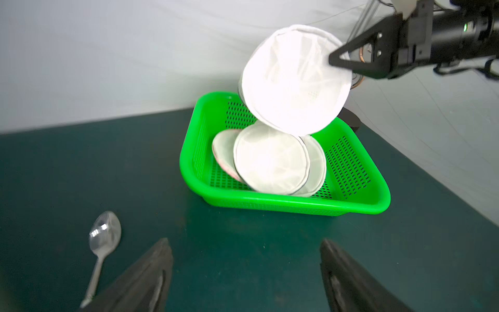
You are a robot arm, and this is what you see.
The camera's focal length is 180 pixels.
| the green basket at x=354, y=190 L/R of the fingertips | right |
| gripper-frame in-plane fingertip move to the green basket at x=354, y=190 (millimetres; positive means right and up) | [228, -148] |
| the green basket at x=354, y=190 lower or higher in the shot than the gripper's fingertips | higher |
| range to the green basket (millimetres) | 370 |
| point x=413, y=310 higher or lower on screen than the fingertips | lower |
